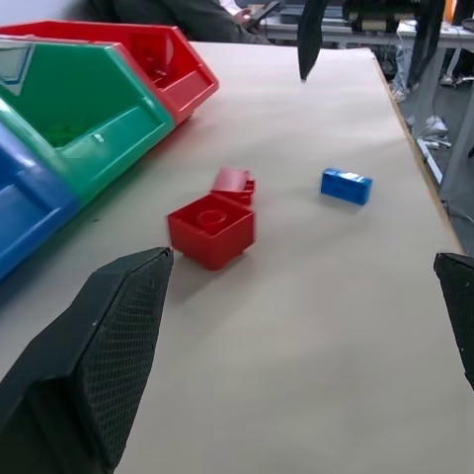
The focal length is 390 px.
### Which one, the red block at [212, 229] or the small blue block at [349, 187], is not the leftmost of the two?
(A) the red block
(B) the small blue block
B

### Shifting the small blue block at [349, 187] which way, left or right in the camera view, would widen the horizontal gap between it and the red block at [212, 229]?
(A) right
(B) left
A

